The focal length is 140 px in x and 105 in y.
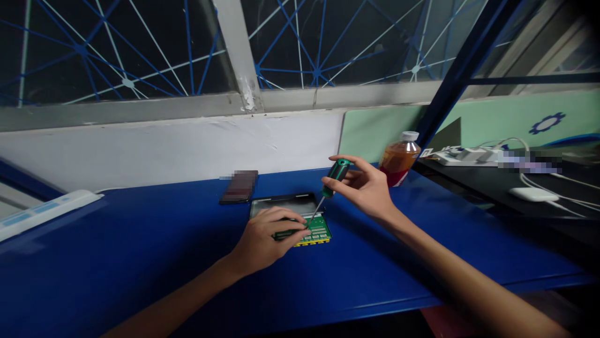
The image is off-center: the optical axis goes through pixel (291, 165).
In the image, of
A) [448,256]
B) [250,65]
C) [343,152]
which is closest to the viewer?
[448,256]

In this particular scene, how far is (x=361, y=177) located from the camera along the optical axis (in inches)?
8.81

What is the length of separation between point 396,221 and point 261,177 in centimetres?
37.6

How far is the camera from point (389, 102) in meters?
0.487

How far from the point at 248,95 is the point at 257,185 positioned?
328mm

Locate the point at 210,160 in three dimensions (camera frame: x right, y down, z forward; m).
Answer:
(-0.240, -0.020, 0.425)

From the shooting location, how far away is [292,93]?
1.413 feet

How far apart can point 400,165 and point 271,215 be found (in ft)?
1.040

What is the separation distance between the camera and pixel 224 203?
1.180ft

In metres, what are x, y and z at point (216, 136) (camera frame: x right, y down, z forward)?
(-0.201, -0.101, 0.382)

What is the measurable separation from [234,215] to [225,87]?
423 millimetres

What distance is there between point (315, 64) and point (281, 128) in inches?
9.85

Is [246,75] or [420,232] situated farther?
[246,75]

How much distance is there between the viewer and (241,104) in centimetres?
40.1

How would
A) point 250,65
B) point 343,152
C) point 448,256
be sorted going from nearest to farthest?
point 448,256 → point 250,65 → point 343,152

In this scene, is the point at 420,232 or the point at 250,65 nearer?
the point at 420,232

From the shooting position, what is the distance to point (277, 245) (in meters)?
0.198

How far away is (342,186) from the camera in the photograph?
0.196 metres

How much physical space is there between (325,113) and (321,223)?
0.354 m

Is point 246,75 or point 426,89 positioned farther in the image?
point 426,89

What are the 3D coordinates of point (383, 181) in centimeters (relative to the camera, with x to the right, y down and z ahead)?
(12.6, 2.8, 20.0)

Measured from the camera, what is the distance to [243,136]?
1.285 feet

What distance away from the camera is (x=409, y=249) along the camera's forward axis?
0.624 ft
